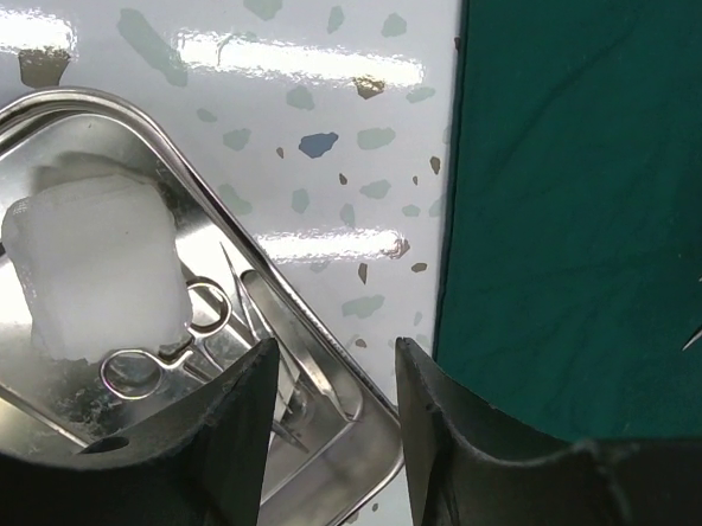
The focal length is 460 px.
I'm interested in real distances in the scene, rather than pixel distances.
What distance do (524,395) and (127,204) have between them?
0.30 metres

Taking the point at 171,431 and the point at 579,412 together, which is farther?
the point at 579,412

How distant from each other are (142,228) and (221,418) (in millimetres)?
122

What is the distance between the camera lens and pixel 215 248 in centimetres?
21.5

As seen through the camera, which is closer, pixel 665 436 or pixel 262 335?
pixel 262 335

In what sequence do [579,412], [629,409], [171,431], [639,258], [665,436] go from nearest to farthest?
[171,431], [639,258], [579,412], [629,409], [665,436]

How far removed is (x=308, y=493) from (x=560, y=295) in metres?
0.21

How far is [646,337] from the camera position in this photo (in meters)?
0.39

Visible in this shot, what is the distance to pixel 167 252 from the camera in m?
0.19

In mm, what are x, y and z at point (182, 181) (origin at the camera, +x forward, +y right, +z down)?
(200, -72, -35)

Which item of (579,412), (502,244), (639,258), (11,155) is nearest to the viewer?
(11,155)

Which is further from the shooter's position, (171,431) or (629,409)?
(629,409)

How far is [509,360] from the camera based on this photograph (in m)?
0.32

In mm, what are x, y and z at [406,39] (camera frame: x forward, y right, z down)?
(220, 26, -107)

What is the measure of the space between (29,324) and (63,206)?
64 millimetres

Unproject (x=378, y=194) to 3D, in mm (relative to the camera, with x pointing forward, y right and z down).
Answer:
(242, 15, -36)

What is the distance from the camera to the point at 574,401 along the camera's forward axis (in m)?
0.38

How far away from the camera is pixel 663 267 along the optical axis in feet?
1.19

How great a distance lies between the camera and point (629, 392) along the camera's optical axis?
1.331 ft

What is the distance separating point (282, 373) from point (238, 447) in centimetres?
15.9

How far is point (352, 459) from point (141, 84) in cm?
22.7

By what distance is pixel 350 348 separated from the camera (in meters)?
0.27

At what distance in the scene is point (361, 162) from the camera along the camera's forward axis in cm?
23.2
